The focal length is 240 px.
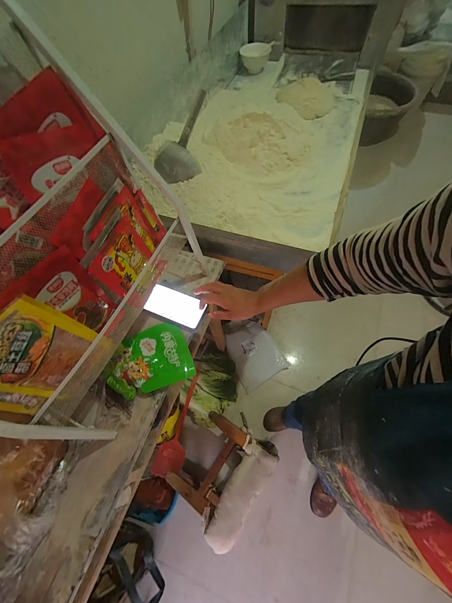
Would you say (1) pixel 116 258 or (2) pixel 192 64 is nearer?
(1) pixel 116 258

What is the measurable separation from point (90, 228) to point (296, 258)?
17.15 inches

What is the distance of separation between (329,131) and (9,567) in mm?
1438

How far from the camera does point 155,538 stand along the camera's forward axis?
3.146 ft

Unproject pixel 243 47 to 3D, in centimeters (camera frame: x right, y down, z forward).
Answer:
(7.9, -116.1, 108.2)

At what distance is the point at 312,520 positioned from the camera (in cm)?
94.7

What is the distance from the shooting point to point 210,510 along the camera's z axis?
0.816 metres

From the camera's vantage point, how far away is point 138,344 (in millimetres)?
532

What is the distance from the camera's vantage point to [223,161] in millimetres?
789

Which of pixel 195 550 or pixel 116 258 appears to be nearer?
pixel 116 258

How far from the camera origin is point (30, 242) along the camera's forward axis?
1.015ft

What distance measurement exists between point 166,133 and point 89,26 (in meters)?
0.263

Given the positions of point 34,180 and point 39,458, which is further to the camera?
point 39,458

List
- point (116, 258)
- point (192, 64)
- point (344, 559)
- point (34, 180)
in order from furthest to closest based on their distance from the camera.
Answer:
point (344, 559) → point (192, 64) → point (116, 258) → point (34, 180)

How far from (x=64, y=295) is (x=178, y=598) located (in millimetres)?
1220

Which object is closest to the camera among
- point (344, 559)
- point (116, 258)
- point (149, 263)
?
point (116, 258)

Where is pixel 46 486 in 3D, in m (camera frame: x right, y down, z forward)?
(-0.303, 0.311, 0.399)

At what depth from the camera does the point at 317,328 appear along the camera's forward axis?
51.61 inches

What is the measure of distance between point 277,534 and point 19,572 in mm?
915

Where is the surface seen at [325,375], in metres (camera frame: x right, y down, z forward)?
(0.516, 0.383, 1.226)

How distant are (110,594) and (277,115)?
170.4 centimetres

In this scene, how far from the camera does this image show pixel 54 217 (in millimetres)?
322

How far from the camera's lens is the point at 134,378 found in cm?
48.1
